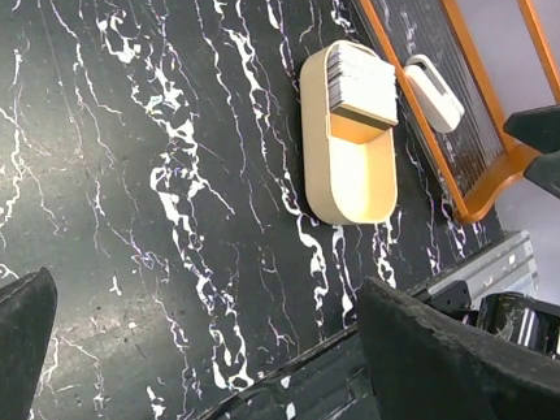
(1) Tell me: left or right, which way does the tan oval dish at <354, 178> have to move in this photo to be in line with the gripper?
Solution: left
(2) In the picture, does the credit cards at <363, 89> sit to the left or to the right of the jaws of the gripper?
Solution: right
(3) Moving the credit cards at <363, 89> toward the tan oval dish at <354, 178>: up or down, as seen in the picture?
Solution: down
